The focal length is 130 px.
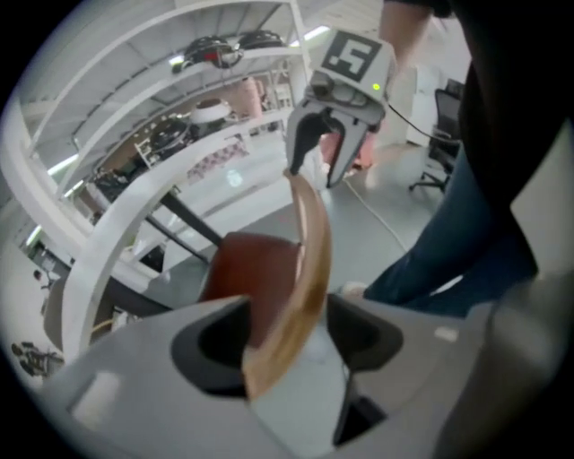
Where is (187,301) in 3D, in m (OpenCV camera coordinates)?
(-0.747, 0.548, 0.796)

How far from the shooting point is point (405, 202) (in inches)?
38.66

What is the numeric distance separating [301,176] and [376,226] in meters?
0.967

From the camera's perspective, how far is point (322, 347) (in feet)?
1.901

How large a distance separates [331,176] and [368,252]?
829 mm

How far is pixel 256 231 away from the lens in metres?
1.103

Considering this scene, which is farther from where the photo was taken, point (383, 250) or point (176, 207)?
point (383, 250)

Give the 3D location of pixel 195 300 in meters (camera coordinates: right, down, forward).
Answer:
(-0.665, 0.524, 0.794)

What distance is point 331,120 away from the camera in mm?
148

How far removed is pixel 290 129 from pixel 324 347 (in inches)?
35.77

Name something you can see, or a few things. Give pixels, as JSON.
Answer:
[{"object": "rail", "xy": [309, 260]}]

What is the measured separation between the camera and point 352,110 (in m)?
0.123

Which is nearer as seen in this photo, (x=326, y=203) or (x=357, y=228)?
(x=357, y=228)

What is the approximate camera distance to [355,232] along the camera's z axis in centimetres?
91.7

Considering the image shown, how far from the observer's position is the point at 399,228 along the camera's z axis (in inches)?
33.37

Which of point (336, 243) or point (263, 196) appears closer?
point (336, 243)

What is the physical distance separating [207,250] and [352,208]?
51.72 inches

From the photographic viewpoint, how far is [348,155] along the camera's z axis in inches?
5.79
